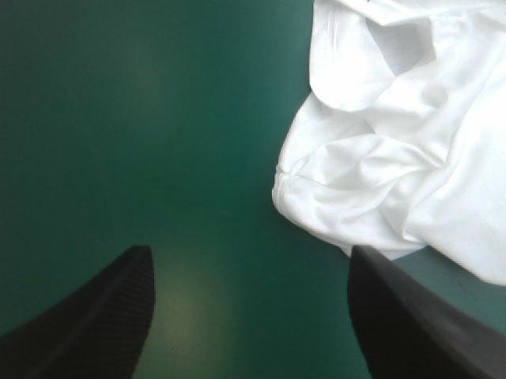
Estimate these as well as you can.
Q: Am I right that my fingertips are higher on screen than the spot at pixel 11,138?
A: No.
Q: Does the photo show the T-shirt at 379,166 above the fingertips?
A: Yes.
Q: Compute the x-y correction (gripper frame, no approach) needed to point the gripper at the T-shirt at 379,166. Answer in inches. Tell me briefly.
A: Go 3.9 inches right and 1.3 inches down.
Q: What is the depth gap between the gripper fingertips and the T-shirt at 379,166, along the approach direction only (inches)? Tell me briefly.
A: Approx. 7.1 inches.
